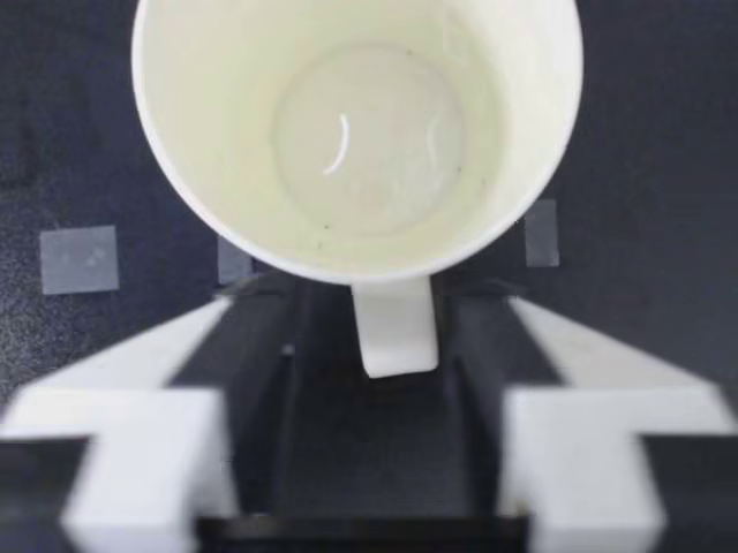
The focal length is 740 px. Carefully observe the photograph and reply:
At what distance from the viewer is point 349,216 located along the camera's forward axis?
212 millimetres

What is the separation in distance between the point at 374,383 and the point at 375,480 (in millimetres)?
30

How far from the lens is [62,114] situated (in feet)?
0.709

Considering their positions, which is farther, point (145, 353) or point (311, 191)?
point (311, 191)

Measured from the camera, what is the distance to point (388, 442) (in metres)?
0.221

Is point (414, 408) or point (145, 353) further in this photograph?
point (414, 408)

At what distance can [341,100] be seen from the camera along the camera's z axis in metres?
0.212

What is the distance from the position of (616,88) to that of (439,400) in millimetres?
106

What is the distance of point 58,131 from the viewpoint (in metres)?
0.216

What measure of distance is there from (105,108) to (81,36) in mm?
22

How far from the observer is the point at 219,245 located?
0.218 metres

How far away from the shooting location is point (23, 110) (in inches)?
8.50

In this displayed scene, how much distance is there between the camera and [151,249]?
21.8cm

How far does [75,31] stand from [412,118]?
0.102 m

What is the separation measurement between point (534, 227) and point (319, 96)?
0.243ft

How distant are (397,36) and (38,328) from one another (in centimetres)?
13.6

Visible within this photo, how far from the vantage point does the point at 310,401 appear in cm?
22.1

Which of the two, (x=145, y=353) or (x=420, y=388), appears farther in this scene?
(x=420, y=388)

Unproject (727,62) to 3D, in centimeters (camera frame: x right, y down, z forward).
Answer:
(10.7, -6.7, 21.7)

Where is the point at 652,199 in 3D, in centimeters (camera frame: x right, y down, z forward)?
(8.5, -2.6, 21.8)

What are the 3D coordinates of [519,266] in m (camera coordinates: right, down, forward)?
(0.046, -0.006, 0.220)
